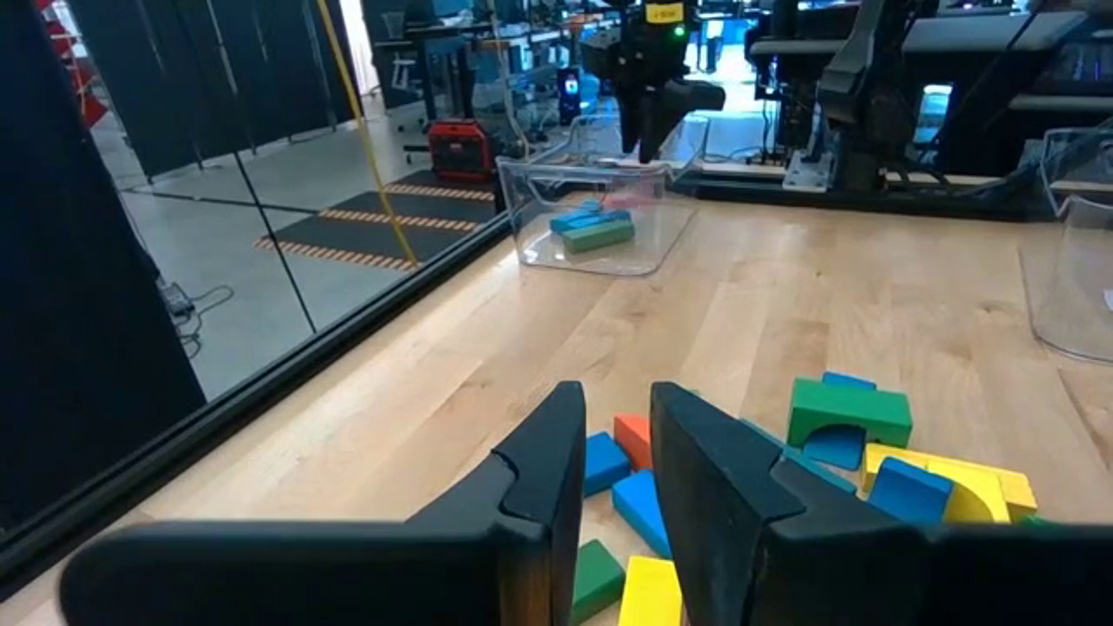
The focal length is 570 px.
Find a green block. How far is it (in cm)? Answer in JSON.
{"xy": [828, 406], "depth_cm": 31.0}
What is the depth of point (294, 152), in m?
4.922
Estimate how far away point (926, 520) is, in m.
0.256
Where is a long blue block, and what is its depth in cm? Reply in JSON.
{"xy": [604, 463], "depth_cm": 30.4}
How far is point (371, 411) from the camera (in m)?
0.378
